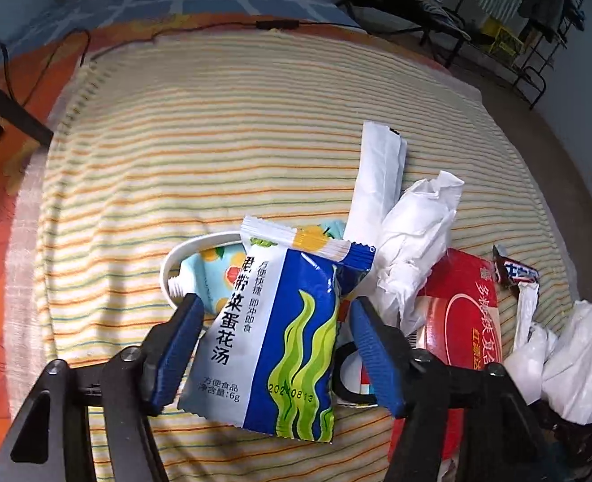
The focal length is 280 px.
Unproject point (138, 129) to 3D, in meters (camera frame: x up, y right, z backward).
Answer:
(0.080, -0.113, -0.165)

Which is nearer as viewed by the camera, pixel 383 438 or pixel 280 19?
pixel 383 438

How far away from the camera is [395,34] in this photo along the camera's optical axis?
1332 mm

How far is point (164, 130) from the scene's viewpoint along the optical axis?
0.169 metres

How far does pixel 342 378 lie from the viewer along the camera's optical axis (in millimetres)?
115

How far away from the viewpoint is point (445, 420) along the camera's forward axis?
0.051 metres

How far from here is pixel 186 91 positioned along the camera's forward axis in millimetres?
191

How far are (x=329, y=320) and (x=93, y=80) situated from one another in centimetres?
28.4

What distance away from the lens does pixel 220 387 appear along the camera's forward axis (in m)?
0.091

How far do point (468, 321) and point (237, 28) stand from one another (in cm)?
39.8

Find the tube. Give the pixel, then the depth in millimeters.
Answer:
[205,278], 128 millimeters

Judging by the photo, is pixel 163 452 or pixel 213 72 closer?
pixel 163 452

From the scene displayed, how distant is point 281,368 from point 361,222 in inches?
3.75

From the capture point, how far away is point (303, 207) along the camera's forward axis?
0.557ft

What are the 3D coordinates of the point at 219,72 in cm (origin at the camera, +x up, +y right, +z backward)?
(15.3, -6.7, -21.1)

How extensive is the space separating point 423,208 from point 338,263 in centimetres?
5.0

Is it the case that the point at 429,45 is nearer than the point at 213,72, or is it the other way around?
the point at 213,72

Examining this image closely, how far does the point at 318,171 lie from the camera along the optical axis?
0.186m

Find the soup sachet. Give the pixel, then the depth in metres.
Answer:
(272, 341), 0.101 metres
